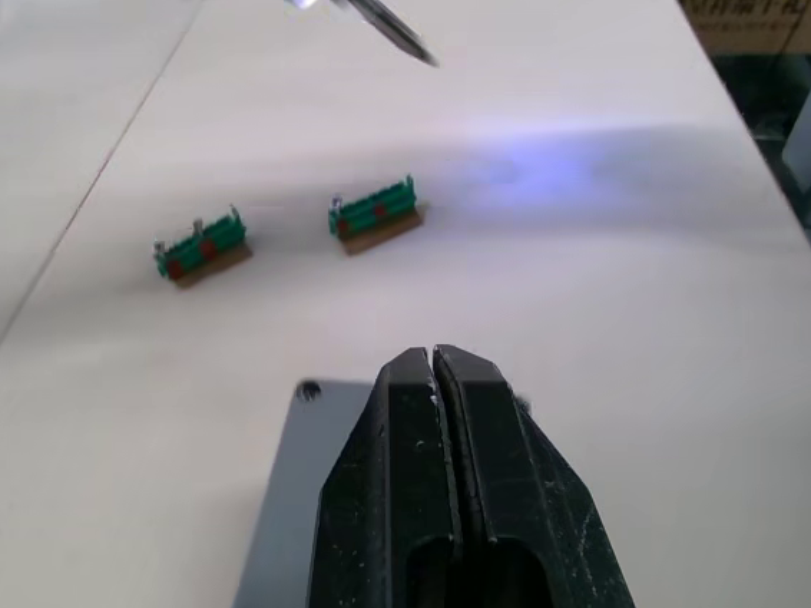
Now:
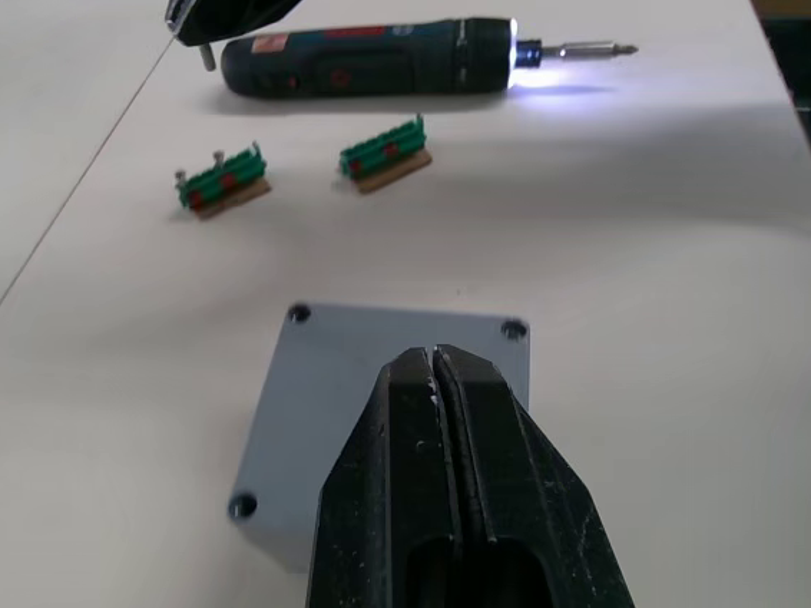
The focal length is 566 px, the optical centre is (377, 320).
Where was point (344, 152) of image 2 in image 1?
[332, 213]
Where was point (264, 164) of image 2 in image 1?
[243, 229]
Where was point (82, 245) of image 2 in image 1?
[56, 324]
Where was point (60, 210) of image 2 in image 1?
[31, 285]
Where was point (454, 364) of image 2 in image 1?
on the gripper
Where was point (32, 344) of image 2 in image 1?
[3, 437]
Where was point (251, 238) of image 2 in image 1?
[238, 309]
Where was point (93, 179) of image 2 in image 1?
[66, 251]
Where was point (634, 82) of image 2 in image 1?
[614, 133]
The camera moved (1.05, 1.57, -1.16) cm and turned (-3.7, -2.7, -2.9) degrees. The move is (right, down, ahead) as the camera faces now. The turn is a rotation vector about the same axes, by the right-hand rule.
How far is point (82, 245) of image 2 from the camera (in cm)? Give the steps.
In image 1: (56, 324)
Lens distortion: small
With the camera's turn undone = (56, 324) rotated by (3.7, 2.7, 2.9) degrees = (91, 273)
Shift in y = 273 − 245 = 28 px
Pixels from centre = 273 − 320 = -47 px
Depth = (focal length × move down − pixels from centre × move ahead) / shift = (566 × 1.57 − (-47) × (-1.16)) / 28 = (888.62 − 54.52) / 28 = 834.1 / 28 = 29.8 cm
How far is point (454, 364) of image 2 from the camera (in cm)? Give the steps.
In image 1: it moves with the camera, so can't triangulate
Estimated depth ≈ 8.1 cm
